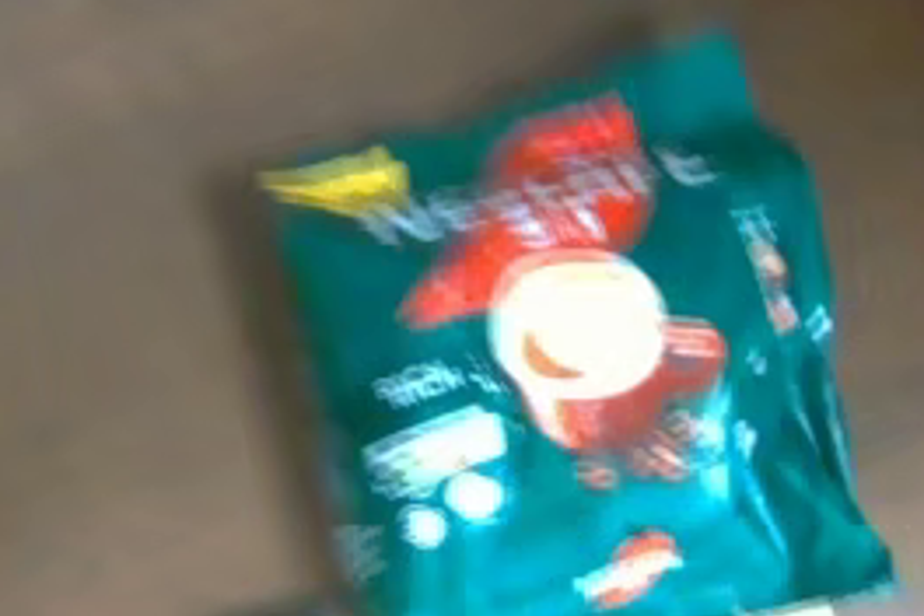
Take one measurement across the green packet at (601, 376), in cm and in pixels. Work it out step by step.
Physical span ≈ 19.2 cm
Opposite edges: (329, 463), (829, 304)
Apparent span = √((829 - 329)² + (463 - 304)²) = 525 px
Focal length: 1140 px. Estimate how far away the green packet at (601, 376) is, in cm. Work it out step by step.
Depth = focal length × physical span / apparent span = 1140 × 19.2 / 525 = 41.7 cm
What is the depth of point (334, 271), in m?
0.41
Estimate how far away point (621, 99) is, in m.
0.47
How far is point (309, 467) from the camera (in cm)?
46.7
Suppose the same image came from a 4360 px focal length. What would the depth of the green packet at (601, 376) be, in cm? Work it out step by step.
Depth = focal length × physical span / apparent span = 4360 × 19.2 / 525 = 159.5 cm
